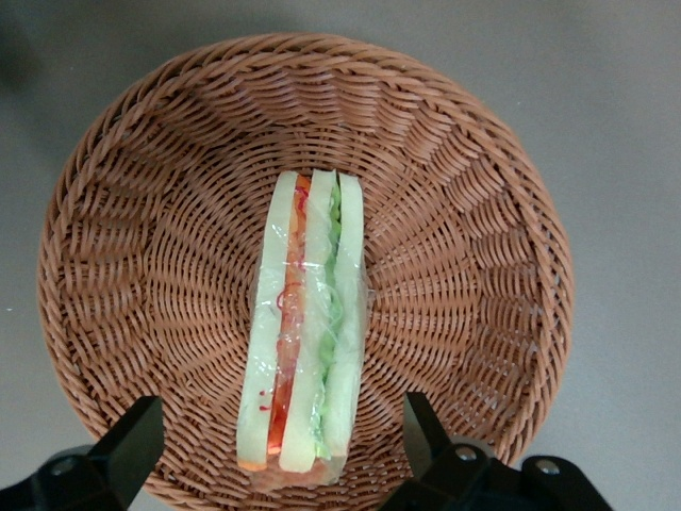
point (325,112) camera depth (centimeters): 23.3
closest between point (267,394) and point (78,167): point (267,394)
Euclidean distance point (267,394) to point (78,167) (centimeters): 15.8
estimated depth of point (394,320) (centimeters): 26.0
